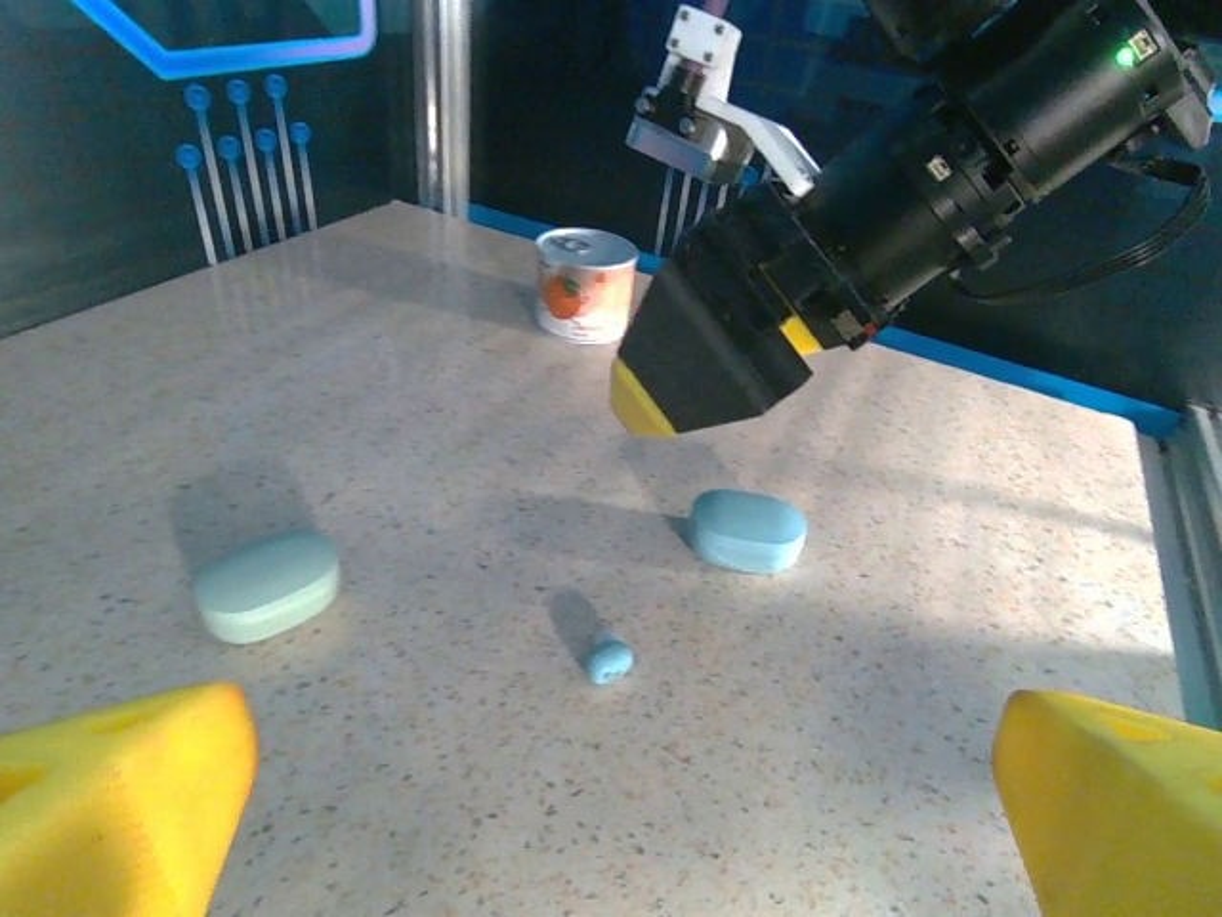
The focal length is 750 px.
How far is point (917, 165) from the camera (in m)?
0.24
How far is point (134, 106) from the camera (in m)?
0.51
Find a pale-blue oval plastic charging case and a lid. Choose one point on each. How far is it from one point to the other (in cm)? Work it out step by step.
Pale-blue oval plastic charging case: at (277, 581), depth ≈ 31.3 cm
Lid: at (566, 247), depth ≈ 55.9 cm
Offset across the image ≈ 23.6 cm
Depth offset = 55.9 - 31.3 = 24.6 cm
Distance = √(offset across the image² + depth offset²) = √(23.6² + 24.6²) = 34.1 cm
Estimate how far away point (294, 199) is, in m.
0.66
